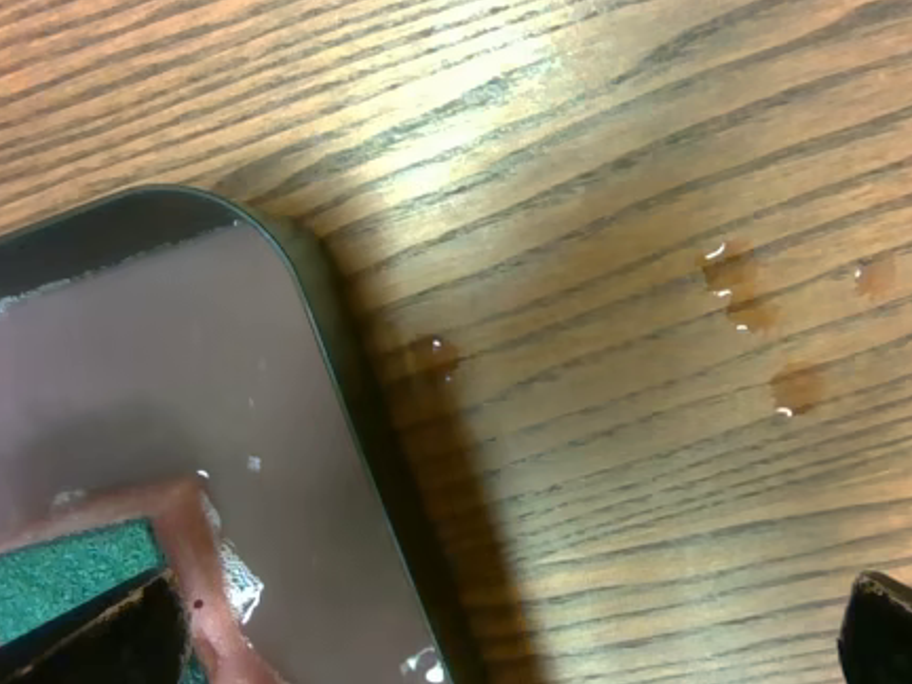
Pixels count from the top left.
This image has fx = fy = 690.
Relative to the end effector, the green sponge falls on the left.
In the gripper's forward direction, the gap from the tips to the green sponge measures 6.4 centimetres.
